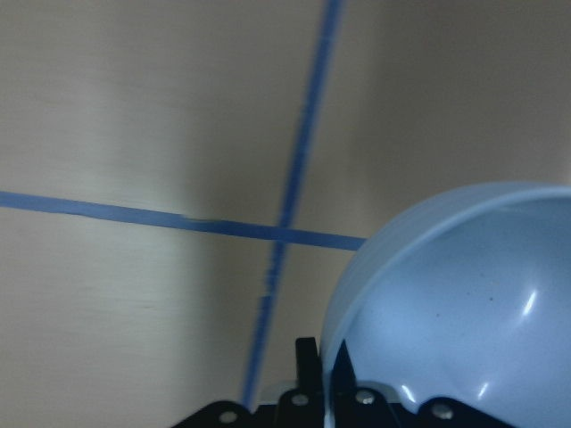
**Can you tell how far the surface at (422, 44) is from the camera?**
243 mm.

**Can you tell how far the surface at (174, 283) is from the camera?**
279 mm.

**Can you tell how far the surface at (74, 148) is from the camera?**
247 mm.

